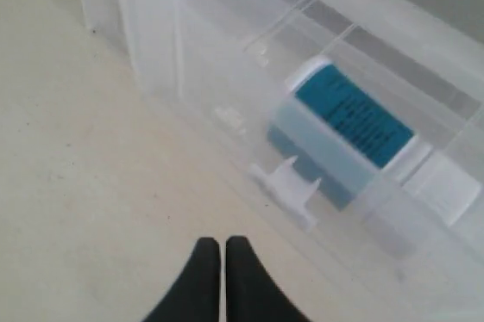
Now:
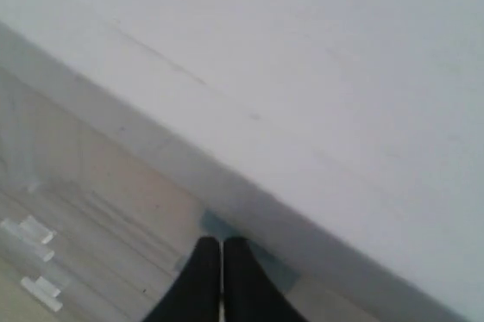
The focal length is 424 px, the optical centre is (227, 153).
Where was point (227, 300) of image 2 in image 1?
on the gripper
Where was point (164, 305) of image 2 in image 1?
on the gripper
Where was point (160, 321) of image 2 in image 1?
on the gripper
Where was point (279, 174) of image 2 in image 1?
out of view
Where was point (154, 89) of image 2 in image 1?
out of view
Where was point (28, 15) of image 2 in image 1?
out of view
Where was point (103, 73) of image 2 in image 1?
out of view
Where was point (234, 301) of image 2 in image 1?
on the gripper
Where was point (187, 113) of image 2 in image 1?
out of view
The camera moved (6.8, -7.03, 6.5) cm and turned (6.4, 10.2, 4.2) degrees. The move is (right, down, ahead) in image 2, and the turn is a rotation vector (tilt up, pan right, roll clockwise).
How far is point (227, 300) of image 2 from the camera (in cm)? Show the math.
In image 1: it moves with the camera, so can't triangulate
Estimated depth ≈ 9.8 cm
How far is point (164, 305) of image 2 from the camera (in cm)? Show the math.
In image 1: it moves with the camera, so can't triangulate
Estimated depth ≈ 8.1 cm
